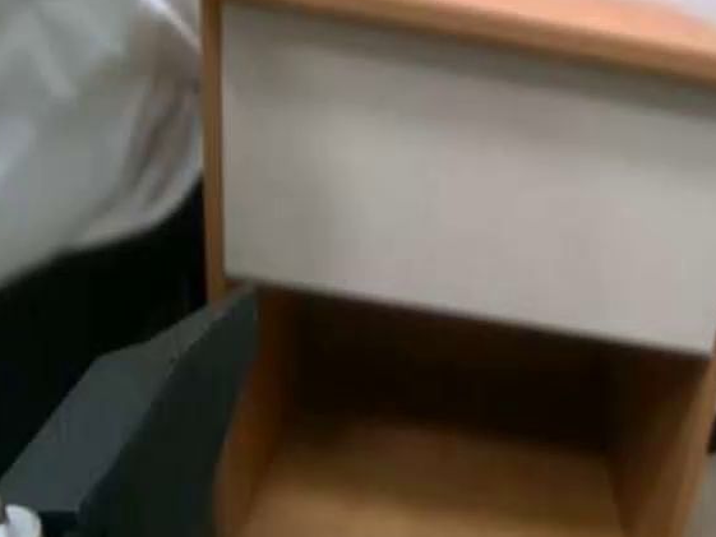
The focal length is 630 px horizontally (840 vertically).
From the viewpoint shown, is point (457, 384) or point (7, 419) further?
point (457, 384)

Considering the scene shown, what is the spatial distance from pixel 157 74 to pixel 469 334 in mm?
447

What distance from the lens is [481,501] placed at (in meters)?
0.621

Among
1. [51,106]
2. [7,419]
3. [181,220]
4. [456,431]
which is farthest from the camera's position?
[456,431]

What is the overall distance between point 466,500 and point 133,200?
374mm

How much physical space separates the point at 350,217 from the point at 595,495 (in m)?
0.377

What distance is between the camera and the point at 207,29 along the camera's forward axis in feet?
1.375

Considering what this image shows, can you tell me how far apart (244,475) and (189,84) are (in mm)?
258

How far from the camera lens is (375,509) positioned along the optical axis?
2.014 ft

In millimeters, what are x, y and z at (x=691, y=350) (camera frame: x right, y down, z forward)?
(244, 45, 426)

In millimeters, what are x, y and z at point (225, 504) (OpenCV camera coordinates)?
(-110, 151, 551)

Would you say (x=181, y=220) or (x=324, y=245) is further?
(x=181, y=220)

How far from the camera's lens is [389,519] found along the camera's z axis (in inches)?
23.73

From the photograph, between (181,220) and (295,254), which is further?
(181,220)

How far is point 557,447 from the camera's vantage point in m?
0.685

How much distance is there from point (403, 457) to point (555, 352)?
24.0cm

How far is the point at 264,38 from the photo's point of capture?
0.414 metres

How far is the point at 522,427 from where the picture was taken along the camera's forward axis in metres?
0.708

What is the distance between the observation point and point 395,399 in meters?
0.742

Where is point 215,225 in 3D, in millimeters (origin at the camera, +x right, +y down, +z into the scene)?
(-98, -23, 462)

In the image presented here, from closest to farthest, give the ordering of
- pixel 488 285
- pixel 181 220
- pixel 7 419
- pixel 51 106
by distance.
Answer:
pixel 51 106 < pixel 7 419 < pixel 488 285 < pixel 181 220

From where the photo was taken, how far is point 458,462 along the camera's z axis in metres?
0.666

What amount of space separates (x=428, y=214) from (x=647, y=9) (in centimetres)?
29.2
